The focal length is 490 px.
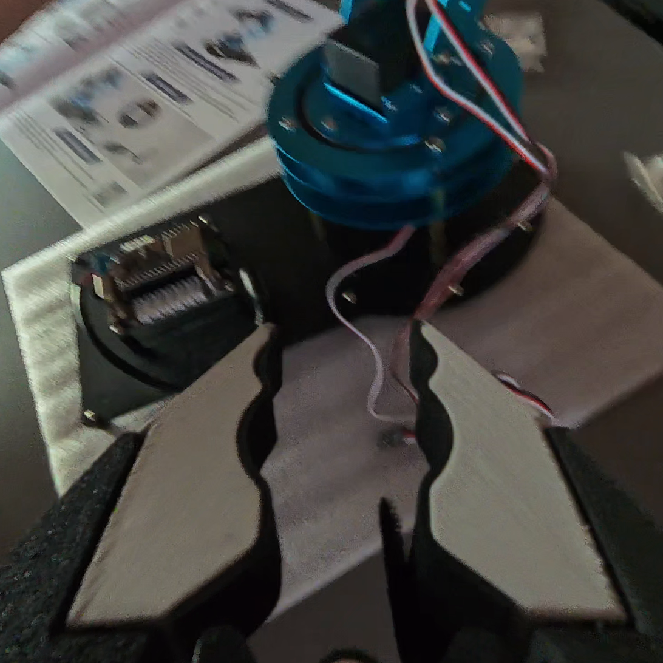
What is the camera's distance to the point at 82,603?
0.204 ft

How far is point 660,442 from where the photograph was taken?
0.20 m

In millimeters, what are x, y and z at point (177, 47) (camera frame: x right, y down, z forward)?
(-134, -248, 471)

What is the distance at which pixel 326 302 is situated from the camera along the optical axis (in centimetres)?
26.5

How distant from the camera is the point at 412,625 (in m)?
0.18

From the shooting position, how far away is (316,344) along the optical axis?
26.1 cm

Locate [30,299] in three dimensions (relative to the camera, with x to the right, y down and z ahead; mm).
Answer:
(-190, -17, 326)

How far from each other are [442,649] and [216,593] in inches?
5.99

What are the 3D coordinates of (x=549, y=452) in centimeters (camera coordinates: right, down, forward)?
(3.9, 2.2, 8.4)

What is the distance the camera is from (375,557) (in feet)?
0.65

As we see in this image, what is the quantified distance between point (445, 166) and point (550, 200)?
0.383 feet

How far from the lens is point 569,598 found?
0.06 meters

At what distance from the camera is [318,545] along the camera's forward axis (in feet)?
0.67

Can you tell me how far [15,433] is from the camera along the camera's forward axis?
27.2 centimetres

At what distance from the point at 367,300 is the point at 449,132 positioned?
0.09 m
